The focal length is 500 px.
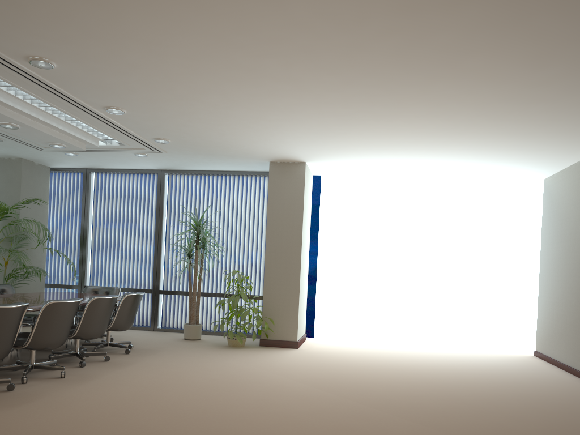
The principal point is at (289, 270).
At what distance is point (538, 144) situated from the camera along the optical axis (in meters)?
6.42

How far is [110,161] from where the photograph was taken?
885 centimetres

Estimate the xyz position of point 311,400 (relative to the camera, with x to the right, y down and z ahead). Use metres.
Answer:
(0.21, 1.29, 4.95)

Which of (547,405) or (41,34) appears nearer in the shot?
(41,34)

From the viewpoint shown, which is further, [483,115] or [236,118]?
[236,118]

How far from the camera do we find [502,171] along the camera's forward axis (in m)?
8.15

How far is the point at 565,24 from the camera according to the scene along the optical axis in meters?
3.38

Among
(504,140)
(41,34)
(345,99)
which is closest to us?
(41,34)

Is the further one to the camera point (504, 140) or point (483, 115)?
point (504, 140)

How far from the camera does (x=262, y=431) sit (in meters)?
3.95

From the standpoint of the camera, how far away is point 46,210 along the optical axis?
9625 mm

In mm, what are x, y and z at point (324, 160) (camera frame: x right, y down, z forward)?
(554, -1749, 7939)

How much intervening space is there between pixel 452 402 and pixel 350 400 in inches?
41.9

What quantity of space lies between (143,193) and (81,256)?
1703mm

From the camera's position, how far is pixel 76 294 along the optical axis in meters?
7.54

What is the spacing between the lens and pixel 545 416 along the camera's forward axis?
4798mm

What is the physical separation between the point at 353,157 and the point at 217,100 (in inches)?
114

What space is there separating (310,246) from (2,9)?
105ft

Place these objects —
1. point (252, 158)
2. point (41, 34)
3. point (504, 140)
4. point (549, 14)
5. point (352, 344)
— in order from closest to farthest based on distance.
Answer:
1. point (549, 14)
2. point (41, 34)
3. point (504, 140)
4. point (252, 158)
5. point (352, 344)

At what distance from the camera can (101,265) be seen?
9.74 metres

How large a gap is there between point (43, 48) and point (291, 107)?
2.41 meters

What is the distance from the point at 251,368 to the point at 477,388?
2740 millimetres

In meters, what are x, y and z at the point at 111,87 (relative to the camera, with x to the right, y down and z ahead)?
(-1.81, -1.85, 5.05)
